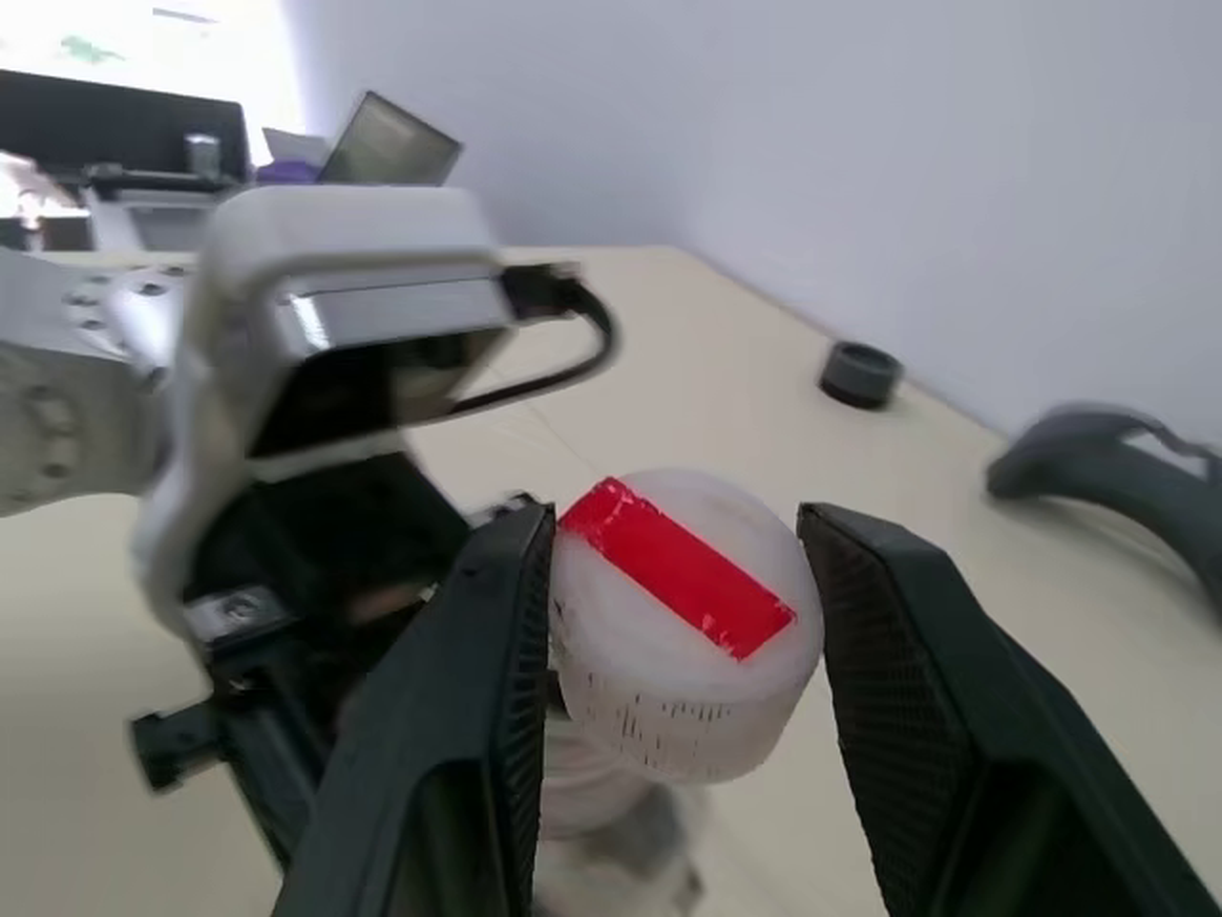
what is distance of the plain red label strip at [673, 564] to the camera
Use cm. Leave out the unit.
9.0
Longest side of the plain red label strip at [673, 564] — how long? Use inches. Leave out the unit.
1.2
